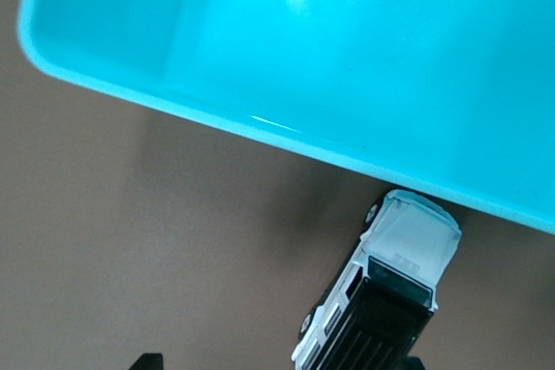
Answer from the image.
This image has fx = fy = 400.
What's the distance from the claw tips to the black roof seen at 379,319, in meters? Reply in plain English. The Euclidean distance from the gripper fingertips to the black roof seen at 379,319 is 0.060m.
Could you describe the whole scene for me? A bright blue plastic tray or bin fills the top of the view, with its rim running at a slant. Below it, a white and black toy car sits on a plain brownish-grey surface with its front end by the rim. Dark tips, probably the gripper's fingers, peek in at the bottom edge.
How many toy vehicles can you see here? There is one toy vehicle.
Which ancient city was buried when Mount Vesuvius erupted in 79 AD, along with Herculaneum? Pompeii was buried in that eruption.
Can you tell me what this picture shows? It shows a white toy car with a black roof next to a bright blue plastic tray on a brownish-grey surface.
